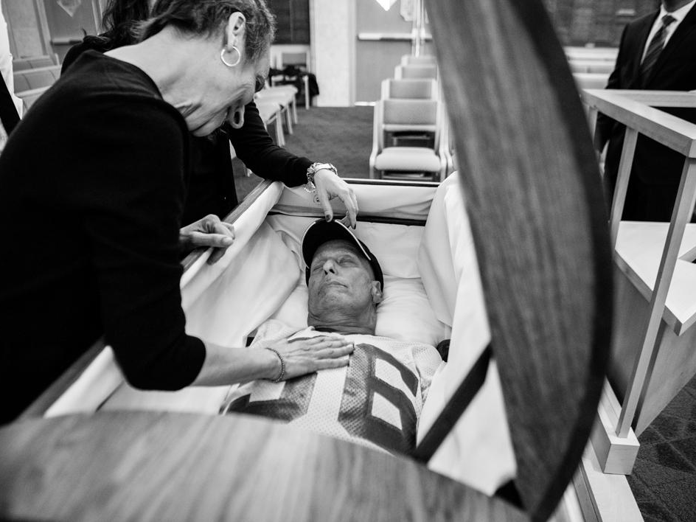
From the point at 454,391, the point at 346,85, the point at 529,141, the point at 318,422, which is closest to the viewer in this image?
the point at 529,141

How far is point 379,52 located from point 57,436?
1110 centimetres

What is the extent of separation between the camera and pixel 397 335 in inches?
70.0

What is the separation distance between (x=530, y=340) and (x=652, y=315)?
1.31 meters

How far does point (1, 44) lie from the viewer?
1294 mm

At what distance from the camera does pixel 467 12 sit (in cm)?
24

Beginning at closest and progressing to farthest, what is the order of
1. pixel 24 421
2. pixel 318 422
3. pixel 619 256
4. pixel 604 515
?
pixel 24 421 < pixel 318 422 < pixel 604 515 < pixel 619 256

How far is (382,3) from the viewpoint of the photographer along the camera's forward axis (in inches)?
107

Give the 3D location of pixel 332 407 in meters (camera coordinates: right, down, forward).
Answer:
(-0.04, 0.35, 1.16)

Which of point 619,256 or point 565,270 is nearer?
point 565,270

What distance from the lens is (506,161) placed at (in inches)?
9.6

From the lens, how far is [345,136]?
7.52m

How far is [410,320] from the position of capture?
1865mm

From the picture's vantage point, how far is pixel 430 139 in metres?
6.08

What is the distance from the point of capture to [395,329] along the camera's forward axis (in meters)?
1.81

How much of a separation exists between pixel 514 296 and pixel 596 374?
55 mm

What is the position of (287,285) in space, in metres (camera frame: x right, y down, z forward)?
(-0.26, 0.11, 2.07)

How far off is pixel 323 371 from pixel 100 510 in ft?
3.25

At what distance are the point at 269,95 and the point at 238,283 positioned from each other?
18.4 ft

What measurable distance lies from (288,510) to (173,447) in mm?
86

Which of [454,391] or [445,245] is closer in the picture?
[454,391]

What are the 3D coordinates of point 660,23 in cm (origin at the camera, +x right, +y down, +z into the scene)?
(152, -115, 237)

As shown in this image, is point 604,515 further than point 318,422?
Yes
